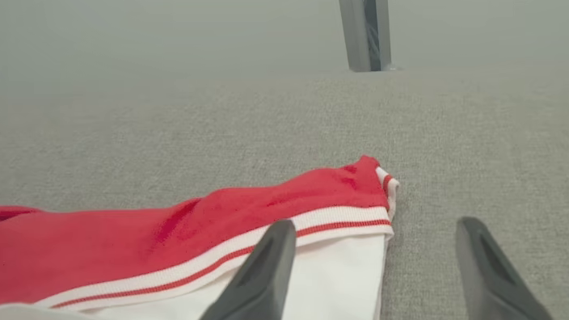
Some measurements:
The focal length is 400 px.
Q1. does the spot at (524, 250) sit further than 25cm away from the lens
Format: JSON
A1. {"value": false}

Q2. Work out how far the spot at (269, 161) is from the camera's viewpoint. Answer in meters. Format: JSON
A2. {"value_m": 0.258}

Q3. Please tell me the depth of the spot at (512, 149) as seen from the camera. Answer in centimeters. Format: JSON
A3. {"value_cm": 21.4}

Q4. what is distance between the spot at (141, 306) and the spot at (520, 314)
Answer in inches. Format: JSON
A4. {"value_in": 5.5}

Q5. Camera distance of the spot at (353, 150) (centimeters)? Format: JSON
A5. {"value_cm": 24.7}

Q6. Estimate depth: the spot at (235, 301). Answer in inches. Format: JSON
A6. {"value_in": 3.2}

